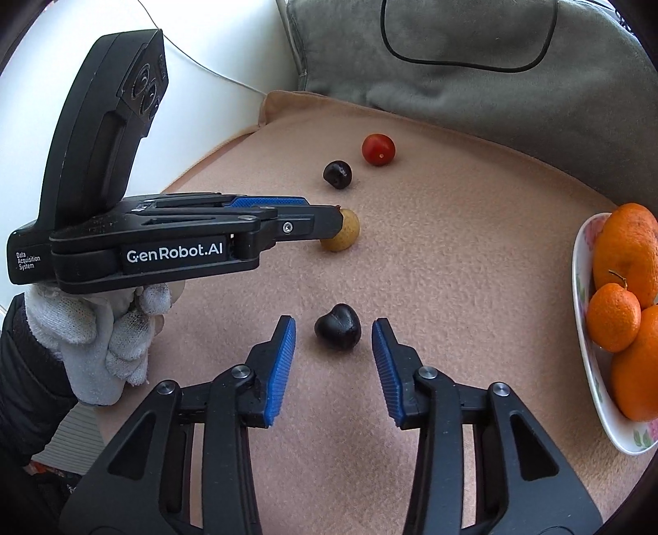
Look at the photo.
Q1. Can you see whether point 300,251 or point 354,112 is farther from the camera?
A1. point 354,112

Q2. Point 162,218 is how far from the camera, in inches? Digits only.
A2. 3.0

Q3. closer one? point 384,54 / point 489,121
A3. point 489,121

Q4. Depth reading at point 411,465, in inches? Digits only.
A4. 3.4

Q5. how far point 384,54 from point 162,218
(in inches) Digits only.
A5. 11.1

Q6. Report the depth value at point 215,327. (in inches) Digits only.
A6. 6.1

